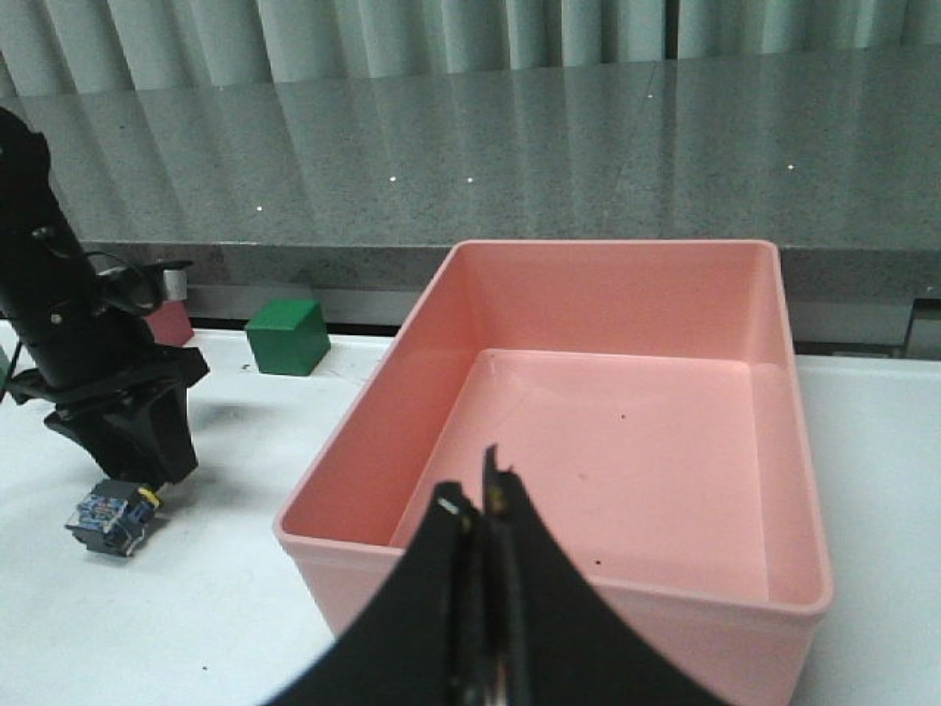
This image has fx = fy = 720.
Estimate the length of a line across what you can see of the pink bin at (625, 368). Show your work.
True size ≈ 24.0 cm
Opposite edges: (357, 401), (813, 484)
Size in pixels = √((813 − 357)² + (484 − 401)²) = 463 px
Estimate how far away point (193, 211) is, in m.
0.734
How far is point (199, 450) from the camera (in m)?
0.566
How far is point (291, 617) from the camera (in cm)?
42.4
